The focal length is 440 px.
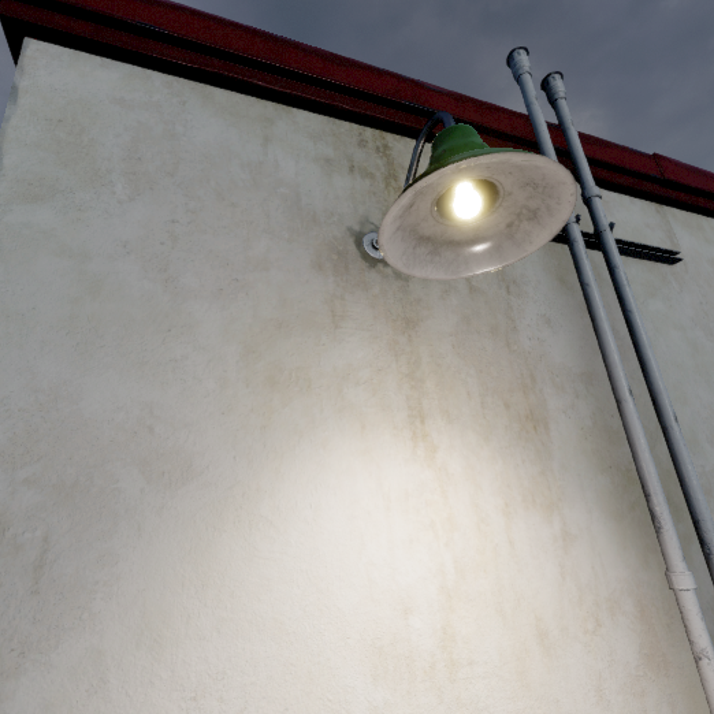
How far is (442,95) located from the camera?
77.8 inches

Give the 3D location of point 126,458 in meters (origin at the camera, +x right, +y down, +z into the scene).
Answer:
(-0.57, 0.25, 1.06)

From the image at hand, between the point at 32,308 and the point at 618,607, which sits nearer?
the point at 32,308

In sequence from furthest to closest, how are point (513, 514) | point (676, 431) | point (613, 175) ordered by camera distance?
1. point (613, 175)
2. point (676, 431)
3. point (513, 514)

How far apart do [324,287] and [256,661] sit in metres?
1.05

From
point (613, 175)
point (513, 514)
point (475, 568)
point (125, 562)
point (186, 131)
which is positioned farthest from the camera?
point (613, 175)

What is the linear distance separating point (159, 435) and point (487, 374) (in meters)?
1.09

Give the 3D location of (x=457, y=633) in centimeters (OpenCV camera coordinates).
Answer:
(28, 76, 119)

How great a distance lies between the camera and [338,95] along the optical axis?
5.79 feet

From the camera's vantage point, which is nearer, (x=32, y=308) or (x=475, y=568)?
(x=32, y=308)

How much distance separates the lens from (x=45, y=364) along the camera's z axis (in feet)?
3.51

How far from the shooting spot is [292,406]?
126cm

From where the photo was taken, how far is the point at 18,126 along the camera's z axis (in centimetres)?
128

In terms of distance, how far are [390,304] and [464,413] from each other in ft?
1.48

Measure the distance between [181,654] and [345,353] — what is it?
879 millimetres

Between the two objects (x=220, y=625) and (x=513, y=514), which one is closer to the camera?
(x=220, y=625)

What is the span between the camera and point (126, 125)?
4.65 feet

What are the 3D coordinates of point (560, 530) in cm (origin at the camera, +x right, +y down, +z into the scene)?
(67, 57, 144)

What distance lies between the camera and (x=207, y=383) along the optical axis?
1.20 m

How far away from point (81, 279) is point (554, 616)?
5.51 ft

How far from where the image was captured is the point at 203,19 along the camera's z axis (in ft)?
5.25

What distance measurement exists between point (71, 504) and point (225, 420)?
39 centimetres

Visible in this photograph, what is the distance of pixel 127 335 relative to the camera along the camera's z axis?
117 centimetres
